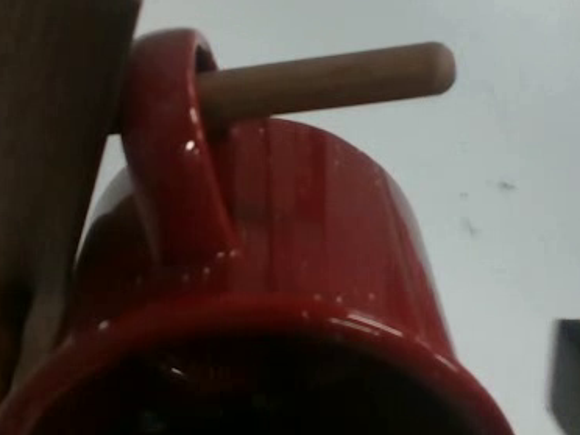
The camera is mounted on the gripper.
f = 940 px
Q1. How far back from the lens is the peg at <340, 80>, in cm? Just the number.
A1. 14.7

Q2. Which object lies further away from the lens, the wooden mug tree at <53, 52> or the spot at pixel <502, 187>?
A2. spot at pixel <502, 187>

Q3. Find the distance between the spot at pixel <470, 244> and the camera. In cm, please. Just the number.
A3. 52.9

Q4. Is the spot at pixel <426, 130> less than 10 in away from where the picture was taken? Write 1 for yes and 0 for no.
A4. 0

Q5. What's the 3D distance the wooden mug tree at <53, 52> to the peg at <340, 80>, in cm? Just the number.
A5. 4.4

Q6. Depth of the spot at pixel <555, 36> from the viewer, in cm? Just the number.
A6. 62.6

